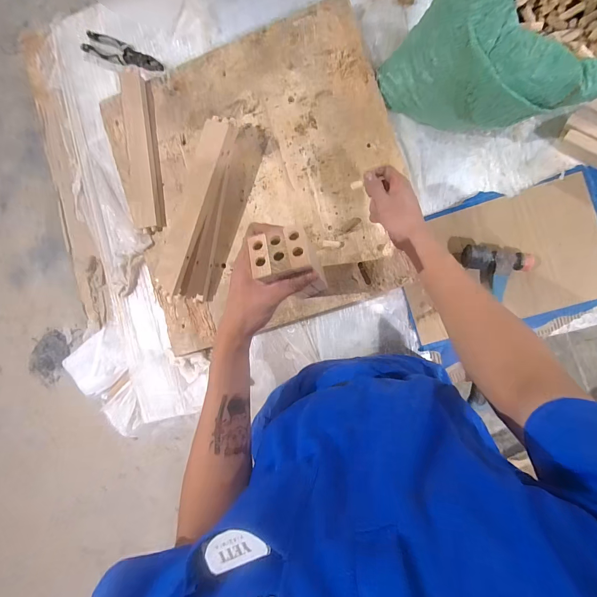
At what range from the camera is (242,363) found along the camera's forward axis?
39.8cm

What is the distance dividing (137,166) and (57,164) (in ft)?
0.770

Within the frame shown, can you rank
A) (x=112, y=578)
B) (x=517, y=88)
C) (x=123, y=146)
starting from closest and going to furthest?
1. (x=112, y=578)
2. (x=517, y=88)
3. (x=123, y=146)

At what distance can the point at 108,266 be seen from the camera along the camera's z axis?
2.488ft

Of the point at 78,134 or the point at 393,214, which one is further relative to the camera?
the point at 78,134

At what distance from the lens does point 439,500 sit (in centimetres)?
20.8

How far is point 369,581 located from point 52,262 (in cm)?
198.6

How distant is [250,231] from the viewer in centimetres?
36.1

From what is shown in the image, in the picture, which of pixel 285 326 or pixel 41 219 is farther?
pixel 41 219

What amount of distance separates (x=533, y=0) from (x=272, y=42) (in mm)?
456

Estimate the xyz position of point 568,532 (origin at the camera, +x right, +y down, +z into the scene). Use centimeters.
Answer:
(14.5, 12.6, 17.2)

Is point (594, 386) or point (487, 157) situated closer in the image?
point (487, 157)

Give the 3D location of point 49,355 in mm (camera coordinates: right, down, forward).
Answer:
(-1298, 296, 1666)

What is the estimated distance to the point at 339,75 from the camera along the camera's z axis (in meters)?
0.647

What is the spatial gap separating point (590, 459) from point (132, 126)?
88.5 cm

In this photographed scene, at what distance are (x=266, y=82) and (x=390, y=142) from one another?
0.939 feet

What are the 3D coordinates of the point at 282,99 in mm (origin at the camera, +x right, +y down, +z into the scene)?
(-34, -410, 660)

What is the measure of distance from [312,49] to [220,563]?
32.21 inches

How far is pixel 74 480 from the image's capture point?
1.787m

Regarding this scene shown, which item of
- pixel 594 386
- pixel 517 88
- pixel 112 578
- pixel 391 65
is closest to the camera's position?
pixel 112 578

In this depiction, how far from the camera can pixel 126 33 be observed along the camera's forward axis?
0.745 m

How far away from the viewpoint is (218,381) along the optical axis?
0.382 m

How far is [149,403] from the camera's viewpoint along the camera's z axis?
77.1 centimetres
